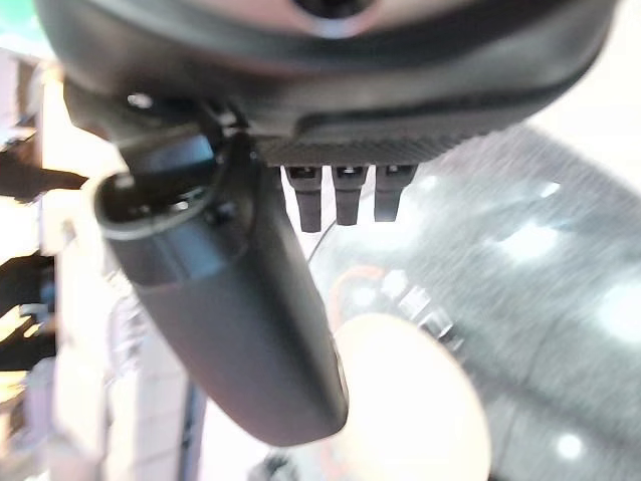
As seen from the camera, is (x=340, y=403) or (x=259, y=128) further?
(x=340, y=403)

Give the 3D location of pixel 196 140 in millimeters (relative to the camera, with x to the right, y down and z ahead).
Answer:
(-22, -18, 53)

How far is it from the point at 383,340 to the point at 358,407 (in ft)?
0.320

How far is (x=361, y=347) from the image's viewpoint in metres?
0.347

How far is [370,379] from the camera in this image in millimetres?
339

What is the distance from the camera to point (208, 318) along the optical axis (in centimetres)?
6.2

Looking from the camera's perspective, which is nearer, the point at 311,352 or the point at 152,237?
the point at 152,237

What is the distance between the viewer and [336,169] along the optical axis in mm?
122

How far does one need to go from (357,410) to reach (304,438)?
1.008 feet

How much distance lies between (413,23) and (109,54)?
0.044 meters

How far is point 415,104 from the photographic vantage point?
0.176 feet

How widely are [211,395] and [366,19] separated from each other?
0.085 metres

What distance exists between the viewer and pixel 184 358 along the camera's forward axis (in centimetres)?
7.0

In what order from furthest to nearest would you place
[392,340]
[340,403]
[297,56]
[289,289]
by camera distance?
[392,340], [340,403], [289,289], [297,56]

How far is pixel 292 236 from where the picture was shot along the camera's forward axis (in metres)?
0.074

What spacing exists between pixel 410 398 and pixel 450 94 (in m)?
0.319

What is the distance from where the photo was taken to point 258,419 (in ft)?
0.256

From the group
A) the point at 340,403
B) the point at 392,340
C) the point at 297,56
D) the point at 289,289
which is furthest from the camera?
the point at 392,340

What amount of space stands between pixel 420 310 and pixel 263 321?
27.2cm

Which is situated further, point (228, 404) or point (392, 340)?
point (392, 340)

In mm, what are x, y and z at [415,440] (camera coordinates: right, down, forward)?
(95, 202, 298)

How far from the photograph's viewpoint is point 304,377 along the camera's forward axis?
0.076m

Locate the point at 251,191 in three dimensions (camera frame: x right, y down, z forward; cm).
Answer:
(-1.4, -1.0, 6.1)
